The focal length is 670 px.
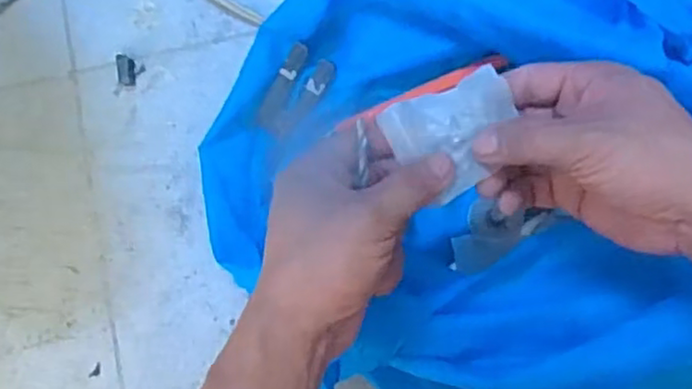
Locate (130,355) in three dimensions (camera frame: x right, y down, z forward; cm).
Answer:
(-17.5, 13.1, 53.3)

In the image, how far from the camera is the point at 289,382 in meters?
0.298

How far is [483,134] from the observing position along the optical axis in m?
0.346

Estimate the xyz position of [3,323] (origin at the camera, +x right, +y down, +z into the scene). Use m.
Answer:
(-0.283, 0.106, 0.540)

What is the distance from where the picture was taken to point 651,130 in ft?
1.004

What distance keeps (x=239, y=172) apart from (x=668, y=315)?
29.2 cm

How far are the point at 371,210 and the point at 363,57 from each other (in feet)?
0.673

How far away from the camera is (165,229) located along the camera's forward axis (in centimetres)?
53.4

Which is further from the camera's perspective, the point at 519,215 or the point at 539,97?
the point at 519,215

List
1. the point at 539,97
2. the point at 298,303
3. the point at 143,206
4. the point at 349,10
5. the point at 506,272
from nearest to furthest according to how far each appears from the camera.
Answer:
1. the point at 298,303
2. the point at 539,97
3. the point at 506,272
4. the point at 349,10
5. the point at 143,206

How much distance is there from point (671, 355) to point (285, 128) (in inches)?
11.76

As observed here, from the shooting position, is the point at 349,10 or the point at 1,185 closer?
the point at 349,10

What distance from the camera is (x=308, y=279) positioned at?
1.008 feet

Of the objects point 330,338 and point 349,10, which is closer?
point 330,338

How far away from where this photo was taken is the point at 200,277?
0.533 m

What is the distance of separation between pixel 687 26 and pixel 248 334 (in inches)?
12.98

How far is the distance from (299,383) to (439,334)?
132 millimetres

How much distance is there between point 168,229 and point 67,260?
0.092 meters

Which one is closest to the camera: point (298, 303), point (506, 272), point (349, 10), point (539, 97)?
point (298, 303)

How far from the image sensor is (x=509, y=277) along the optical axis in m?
0.417

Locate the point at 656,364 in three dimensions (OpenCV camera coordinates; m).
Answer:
(0.178, 0.098, 0.386)

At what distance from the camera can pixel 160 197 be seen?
0.534m

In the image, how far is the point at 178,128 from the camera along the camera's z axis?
0.535 meters
